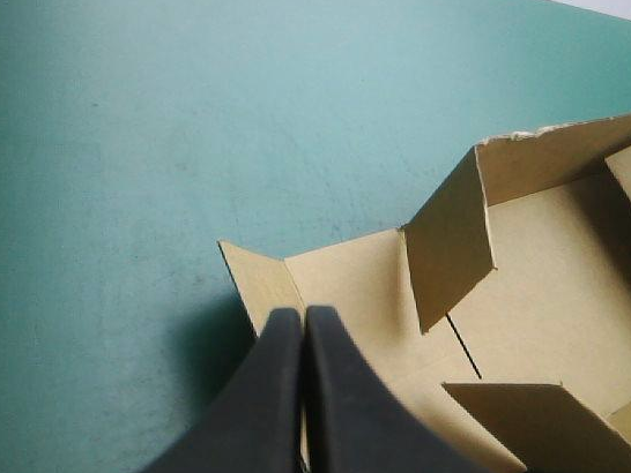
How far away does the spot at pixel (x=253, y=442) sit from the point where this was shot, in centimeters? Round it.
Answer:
7 cm
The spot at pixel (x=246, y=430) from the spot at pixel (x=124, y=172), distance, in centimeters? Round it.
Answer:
34 cm
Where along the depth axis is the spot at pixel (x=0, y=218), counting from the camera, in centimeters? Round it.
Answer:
33 cm
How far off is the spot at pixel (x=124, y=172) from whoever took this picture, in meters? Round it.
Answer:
0.38 m
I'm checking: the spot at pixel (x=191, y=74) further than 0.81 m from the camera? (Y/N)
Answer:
N
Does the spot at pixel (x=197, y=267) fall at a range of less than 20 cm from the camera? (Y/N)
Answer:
N
